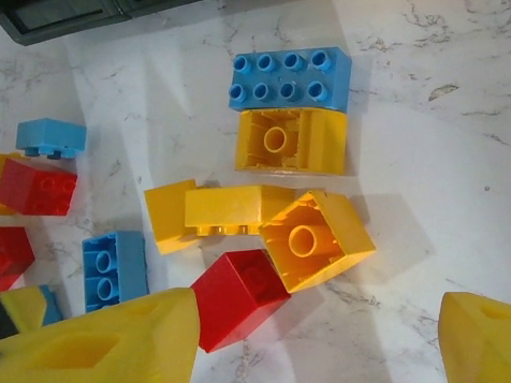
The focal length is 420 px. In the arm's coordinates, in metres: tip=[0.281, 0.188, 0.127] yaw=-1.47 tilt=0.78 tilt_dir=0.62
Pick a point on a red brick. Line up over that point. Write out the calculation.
Red brick: pixel (242, 296)
Spot straight below the gripper: (429, 277)
Error right in the image ≈ -0.080 m
Error up in the image ≈ -0.009 m
Image right, in the arm's axes = (cos(yaw), sin(yaw)) = (cos(-1.47), sin(-1.47)) = (0.101, -0.995)
Image up, in the arm's axes = (-sin(yaw), cos(yaw)) = (0.995, 0.101)
Move = error right · image right + error up · image up = -0.080 · (0.101, -0.995) + (-0.009) · (0.995, 0.101) = (-0.017, 0.079) m
Target = tip + move = (0.281, 0.188) + (-0.017, 0.079) = (0.264, 0.267) m
Distance to move = √((-0.017)² + 0.079²) = 0.081 m
Lined up to begin with (within 0.02 m)? 0.081 ≥ 0.02, so no
